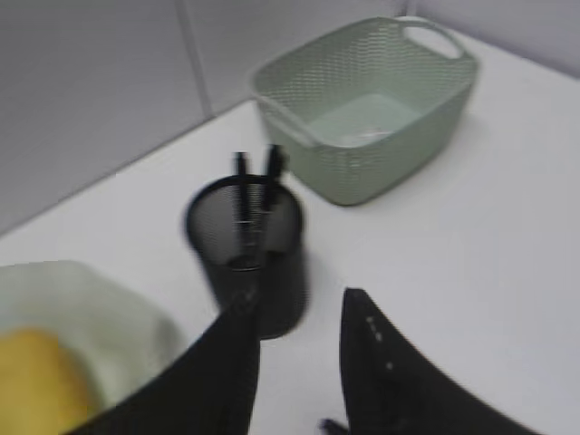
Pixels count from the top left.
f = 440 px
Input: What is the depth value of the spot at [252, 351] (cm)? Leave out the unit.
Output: 10.2
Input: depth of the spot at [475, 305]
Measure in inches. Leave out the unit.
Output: 14.0
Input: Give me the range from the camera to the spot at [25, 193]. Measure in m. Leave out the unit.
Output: 0.415
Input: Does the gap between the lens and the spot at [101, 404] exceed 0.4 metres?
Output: No
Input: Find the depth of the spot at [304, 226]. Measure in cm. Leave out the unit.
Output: 29.4
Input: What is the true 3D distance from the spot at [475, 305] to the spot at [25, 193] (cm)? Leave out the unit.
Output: 40.6
